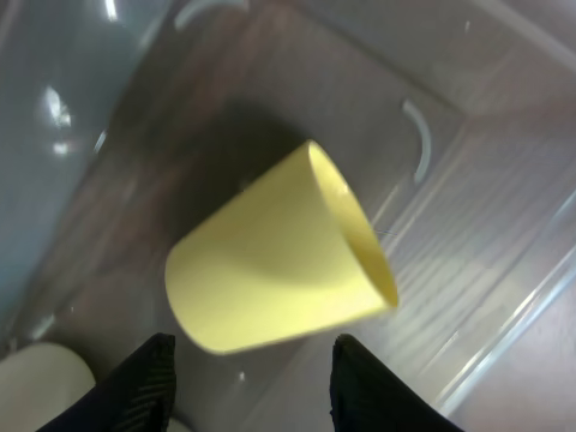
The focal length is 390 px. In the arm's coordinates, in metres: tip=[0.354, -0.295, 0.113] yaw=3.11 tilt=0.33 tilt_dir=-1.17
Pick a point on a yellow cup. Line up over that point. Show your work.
Yellow cup: pixel (280, 275)
Where the gripper would land: (262, 288)
Offset right in the image ~ 0.006 m
Offset up in the image ~ 0.005 m
Image right, in the arm's axes = (cos(yaw), sin(yaw)) = (cos(3.11), sin(3.11)) = (-1.000, 0.032)
Image up, in the arm's axes = (-sin(yaw), cos(yaw)) = (-0.032, -1.000)
Move = offset right * image right + offset up * image up = 0.006 * (-1.000, 0.032) + 0.005 * (-0.032, -1.000) = (-0.006, -0.005) m
New position = tip + move = (0.354, -0.295) + (-0.006, -0.005) = (0.348, -0.300) m
Length of the move = sqrt((-0.006)**2 + (-0.005)**2) = 0.008 m
Lined up to begin with (within 0.02 m)? 0.008 < 0.02, so yes
